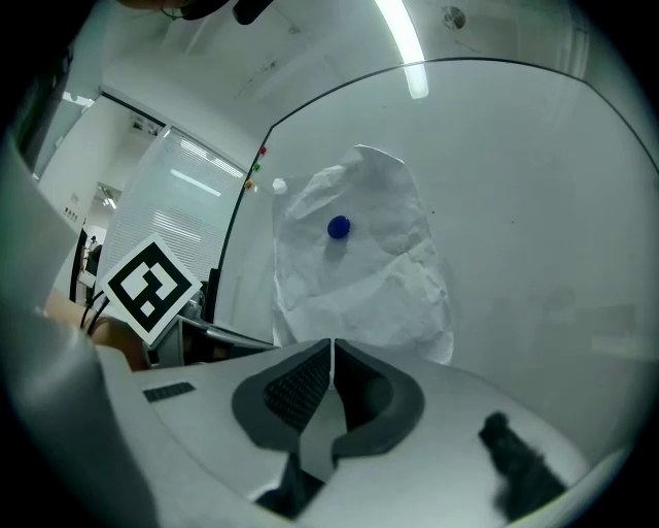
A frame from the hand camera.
pixel (x=363, y=303) camera range:
147 millimeters
depth order pixel (x=227, y=201) vs pixel (x=347, y=174) - farther:
Pixel (x=227, y=201)
closer to viewer pixel (x=384, y=132) vs pixel (x=195, y=261):
Pixel (x=384, y=132)
foreground pick, pixel (x=438, y=342) vs pixel (x=421, y=142):
Pixel (x=438, y=342)
3D dist pixel (x=384, y=132) to pixel (x=438, y=342):
283 millimeters
